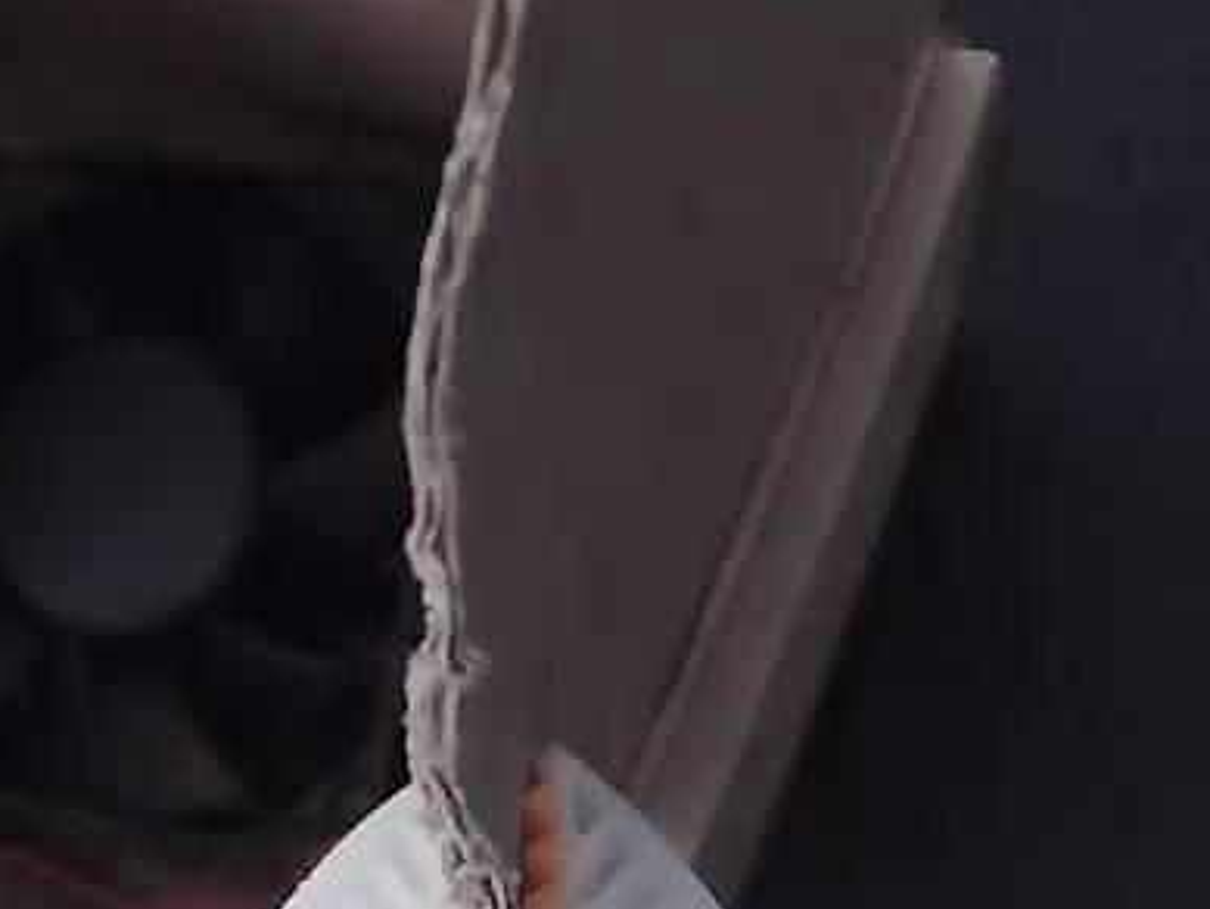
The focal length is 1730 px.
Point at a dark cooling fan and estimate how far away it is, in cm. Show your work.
Pixel: (116, 602)
Edges: (93, 873), (150, 169)
Size in pixels = sqrt((150 - 93)**2 + (873 - 169)**2) = 706 px
Physical size ~ 11.6 cm
Depth = focal length * physical size / size in pixels = 1730 * 11.6 / 706 = 28.4 cm
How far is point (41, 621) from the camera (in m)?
0.274
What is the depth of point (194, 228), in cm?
26.6
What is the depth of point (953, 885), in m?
0.243
